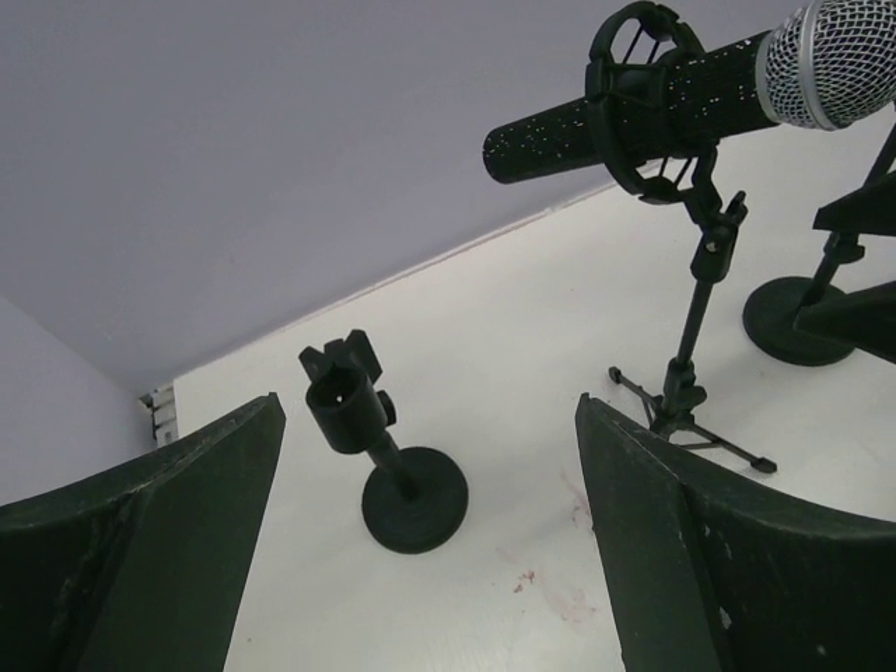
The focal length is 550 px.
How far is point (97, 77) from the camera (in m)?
0.47
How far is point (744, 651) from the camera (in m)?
0.07
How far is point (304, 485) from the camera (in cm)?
60.0
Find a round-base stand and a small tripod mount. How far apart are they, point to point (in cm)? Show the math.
Round-base stand: at (773, 307), depth ~ 60.1 cm
Small tripod mount: at (415, 497), depth ~ 55.0 cm
Offset across the image ~ 43.8 cm
Depth offset = 60.1 - 55.0 = 5.1 cm
Distance = sqrt(offset across the image**2 + depth offset**2) = sqrt(43.8**2 + 5.1**2) = 44.1 cm
